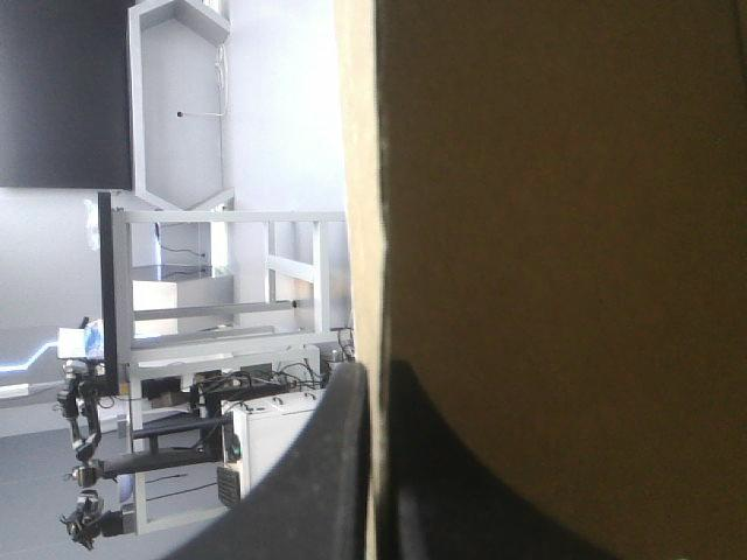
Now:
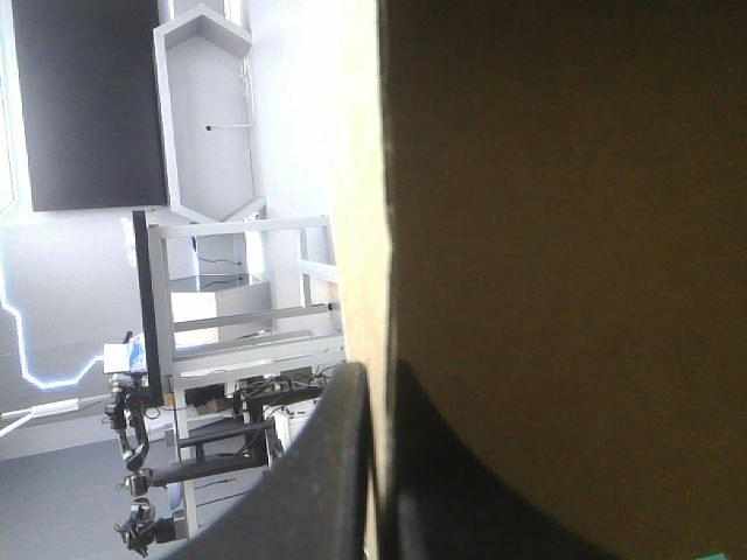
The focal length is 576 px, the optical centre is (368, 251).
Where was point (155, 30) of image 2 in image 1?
[130, 10]
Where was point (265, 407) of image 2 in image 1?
[223, 402]
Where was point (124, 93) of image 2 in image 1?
[93, 73]
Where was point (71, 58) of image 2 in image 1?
[40, 33]
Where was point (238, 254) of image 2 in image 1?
[202, 245]
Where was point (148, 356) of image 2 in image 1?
[106, 343]
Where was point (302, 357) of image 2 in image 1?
[264, 353]
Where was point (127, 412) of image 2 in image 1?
[80, 400]
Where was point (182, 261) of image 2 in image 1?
[145, 249]
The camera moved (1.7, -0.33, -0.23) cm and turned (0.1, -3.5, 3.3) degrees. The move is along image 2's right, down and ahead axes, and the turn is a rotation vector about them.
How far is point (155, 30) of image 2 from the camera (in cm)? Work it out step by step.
In image 1: (130, 10)
Lens distortion: small
Without the rotation = (130, 10) rotated by (-0.1, 3.5, -3.3) degrees = (157, 30)
Shift in x = 157 - 155 = 2 px, too small to triangulate
Depth by eye ≈ 401.0 cm
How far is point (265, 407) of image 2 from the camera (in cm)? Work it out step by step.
In image 1: (223, 402)
Lens distortion: small
Without the rotation = (223, 402) rotated by (-0.1, 3.5, -3.3) degrees = (269, 408)
Shift in x = 269 - 265 = 4 px, too small to triangulate
Depth by eye ≈ 252.0 cm
